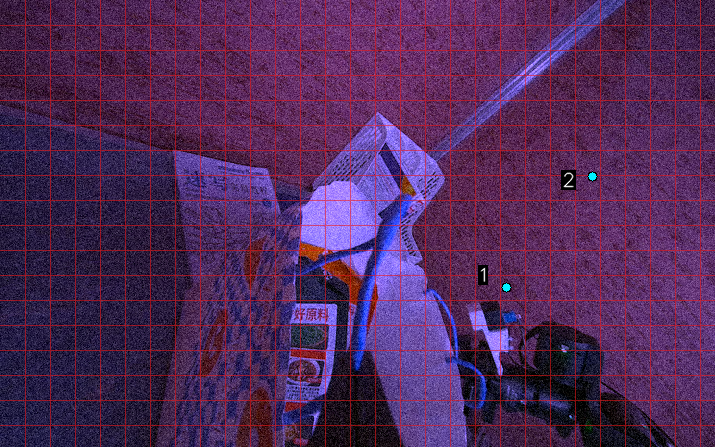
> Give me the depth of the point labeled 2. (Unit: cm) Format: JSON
{"result_cm": 61.7}
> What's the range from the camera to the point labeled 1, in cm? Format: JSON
{"result_cm": 70.8}
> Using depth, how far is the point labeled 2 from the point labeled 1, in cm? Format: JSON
{"result_cm": 33.2}
